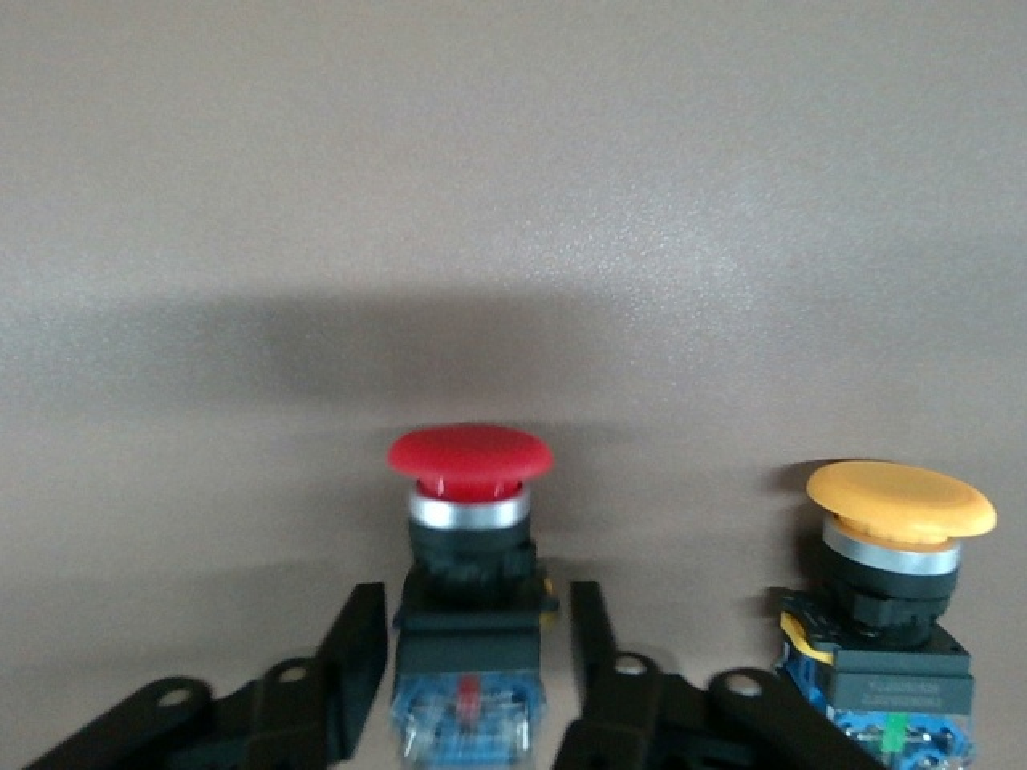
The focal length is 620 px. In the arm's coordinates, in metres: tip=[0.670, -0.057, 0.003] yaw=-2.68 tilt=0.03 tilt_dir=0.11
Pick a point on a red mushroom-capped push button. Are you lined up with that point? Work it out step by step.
Red mushroom-capped push button: at (470, 554)
Going straight down, the gripper lands at: (476, 613)
Gap right in the picture ≈ 0.002 m
Gap up in the picture ≈ 0.026 m
Picture right, in the arm's axes = (cos(yaw), sin(yaw)) = (cos(-2.68), sin(-2.68)) = (-0.895, -0.445)
Picture up, in the arm's axes = (-sin(yaw), cos(yaw)) = (0.445, -0.895)
Move = gap right × picture right + gap up × picture up = 0.002 × (-0.895, -0.445) + 0.026 × (0.445, -0.895) = (0.010, -0.024) m
Target = tip + move = (0.670, -0.057) + (0.010, -0.024) = (0.680, -0.081) m
Distance to move = √(0.010² + (-0.024)²) = 0.026 m
Lined up (within 0.02 m)? 0.026 ≥ 0.02, so no
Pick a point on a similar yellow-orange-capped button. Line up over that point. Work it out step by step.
Similar yellow-orange-capped button: at (896, 586)
Going straight down, the gripper lands at: (476, 613)
Gap right in the picture ≈ 0.097 m
Gap up in the picture ≈ 0.017 m
Picture right, in the arm's axes = (cos(yaw), sin(yaw)) = (cos(-2.68), sin(-2.68)) = (-0.895, -0.445)
Picture up, in the arm's axes = (-sin(yaw), cos(yaw)) = (0.445, -0.895)
Move = gap right × picture right + gap up × picture up = 0.097 × (-0.895, -0.445) + 0.017 × (0.445, -0.895) = (-0.079, -0.058) m
Target = tip + move = (0.670, -0.057) + (-0.079, -0.058) = (0.591, -0.115) m
Distance to move = √((-0.079)² + (-0.058)²) = 0.098 m
Lined up before the move (within 0.02 m)? 0.098 ≥ 0.02, so no
